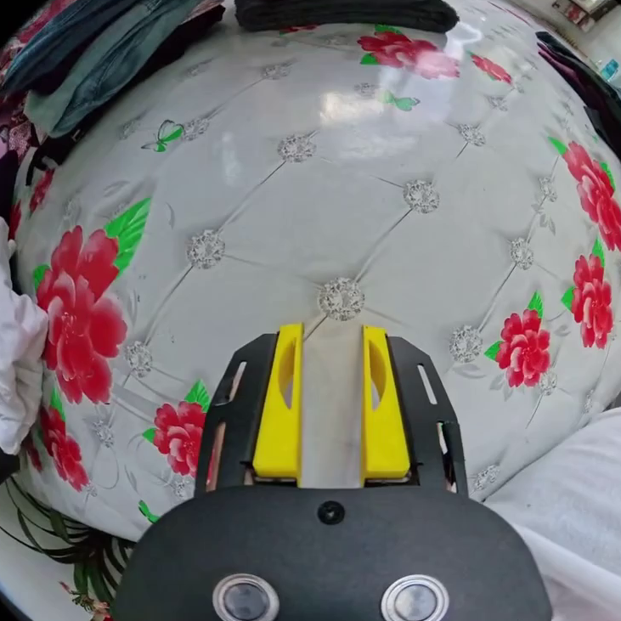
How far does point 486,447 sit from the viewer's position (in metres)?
0.177

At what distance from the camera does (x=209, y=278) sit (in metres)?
0.215

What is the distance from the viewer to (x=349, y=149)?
21.9cm

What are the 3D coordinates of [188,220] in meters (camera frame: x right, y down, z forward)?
(-0.126, -0.092, 0.221)

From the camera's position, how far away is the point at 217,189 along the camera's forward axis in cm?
22.2

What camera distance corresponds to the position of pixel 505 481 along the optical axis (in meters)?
0.167

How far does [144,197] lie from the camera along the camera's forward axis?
8.90 inches

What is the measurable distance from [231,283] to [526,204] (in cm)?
35.5

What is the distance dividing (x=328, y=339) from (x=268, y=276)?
77 millimetres

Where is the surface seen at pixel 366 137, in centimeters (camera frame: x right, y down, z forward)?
(5.6, -19.2, 22.0)

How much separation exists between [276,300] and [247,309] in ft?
0.090

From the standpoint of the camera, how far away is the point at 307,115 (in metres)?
0.225

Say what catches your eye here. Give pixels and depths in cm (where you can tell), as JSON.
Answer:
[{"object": "white crumpled cloth", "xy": [2, 346]}, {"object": "bed cover", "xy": [368, 194], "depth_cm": 21.5}]

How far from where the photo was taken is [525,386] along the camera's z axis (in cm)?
18.5

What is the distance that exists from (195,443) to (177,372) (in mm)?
73
